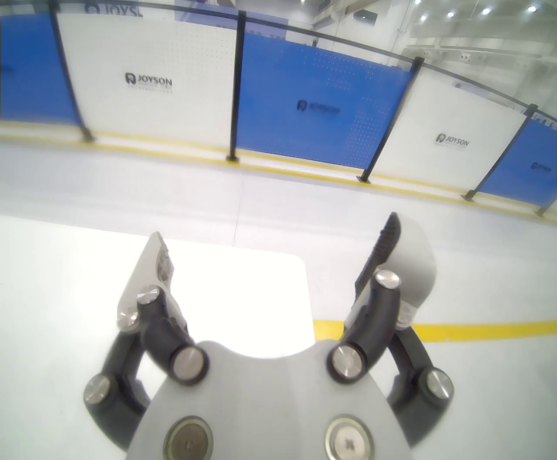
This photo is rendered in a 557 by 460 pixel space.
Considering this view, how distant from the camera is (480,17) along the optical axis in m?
1.601

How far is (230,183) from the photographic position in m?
1.791

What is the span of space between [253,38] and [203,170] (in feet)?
3.644

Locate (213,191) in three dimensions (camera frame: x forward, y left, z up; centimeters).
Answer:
(168.5, 50.3, 23.8)

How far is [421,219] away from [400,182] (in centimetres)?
67.2

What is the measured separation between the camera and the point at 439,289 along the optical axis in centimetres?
127.0

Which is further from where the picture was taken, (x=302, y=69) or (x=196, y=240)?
(x=302, y=69)

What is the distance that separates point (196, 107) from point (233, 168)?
63.0cm

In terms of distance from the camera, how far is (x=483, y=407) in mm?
823

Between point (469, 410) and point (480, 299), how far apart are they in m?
0.730

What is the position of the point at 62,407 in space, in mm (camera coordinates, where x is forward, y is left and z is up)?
(234, 278, -245)

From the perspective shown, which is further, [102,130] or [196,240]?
[102,130]

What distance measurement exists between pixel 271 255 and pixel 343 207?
4.776ft

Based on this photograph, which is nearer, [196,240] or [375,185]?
[196,240]

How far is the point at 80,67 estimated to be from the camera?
1610 mm

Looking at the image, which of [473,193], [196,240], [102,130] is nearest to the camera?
[196,240]

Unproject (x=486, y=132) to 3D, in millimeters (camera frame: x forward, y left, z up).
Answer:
(2031, -2219, 920)

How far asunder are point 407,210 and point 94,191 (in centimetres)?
262.5

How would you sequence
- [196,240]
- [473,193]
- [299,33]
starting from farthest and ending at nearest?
[473,193] → [299,33] → [196,240]

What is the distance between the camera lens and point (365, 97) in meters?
1.827

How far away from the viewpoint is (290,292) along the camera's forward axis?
1.382ft

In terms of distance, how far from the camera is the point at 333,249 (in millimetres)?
1422

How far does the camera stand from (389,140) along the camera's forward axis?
2089 mm
